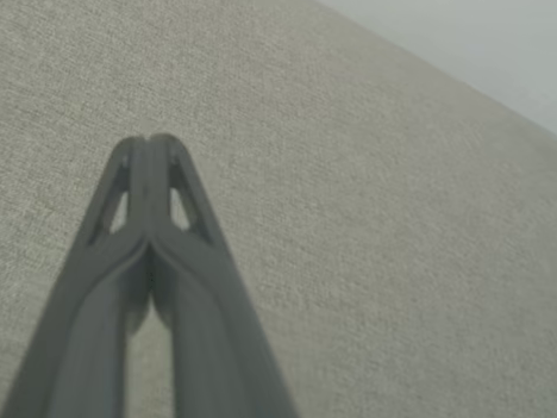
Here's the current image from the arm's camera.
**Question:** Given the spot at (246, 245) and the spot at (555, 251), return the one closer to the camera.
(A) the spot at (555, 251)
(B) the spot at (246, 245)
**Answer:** (B)

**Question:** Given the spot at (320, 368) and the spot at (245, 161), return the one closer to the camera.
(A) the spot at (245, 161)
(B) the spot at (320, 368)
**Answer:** (B)

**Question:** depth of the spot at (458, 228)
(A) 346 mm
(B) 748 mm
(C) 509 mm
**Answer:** (A)

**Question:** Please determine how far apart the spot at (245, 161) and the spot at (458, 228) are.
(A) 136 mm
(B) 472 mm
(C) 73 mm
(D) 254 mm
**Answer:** (A)

